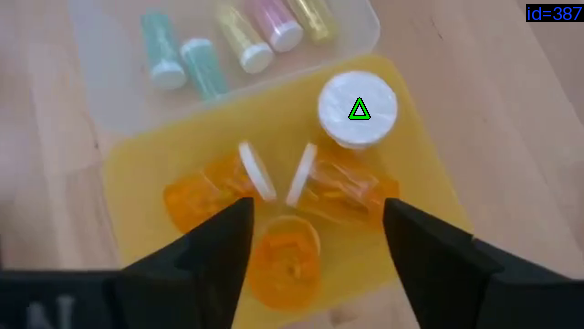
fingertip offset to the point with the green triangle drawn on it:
right 2.8 cm; up 2.6 cm; forward 7.7 cm
